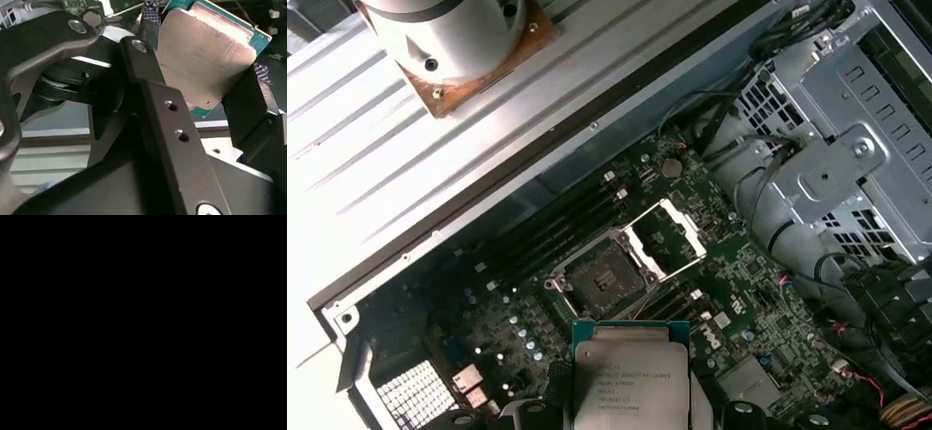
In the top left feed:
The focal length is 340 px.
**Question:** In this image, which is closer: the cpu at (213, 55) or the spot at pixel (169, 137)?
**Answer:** The spot at pixel (169, 137).

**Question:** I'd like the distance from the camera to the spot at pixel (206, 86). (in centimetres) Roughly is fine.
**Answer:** 14 centimetres.

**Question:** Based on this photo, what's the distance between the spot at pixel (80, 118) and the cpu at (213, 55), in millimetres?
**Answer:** 199 millimetres.

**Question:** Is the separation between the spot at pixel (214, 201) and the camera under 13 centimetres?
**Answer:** Yes.

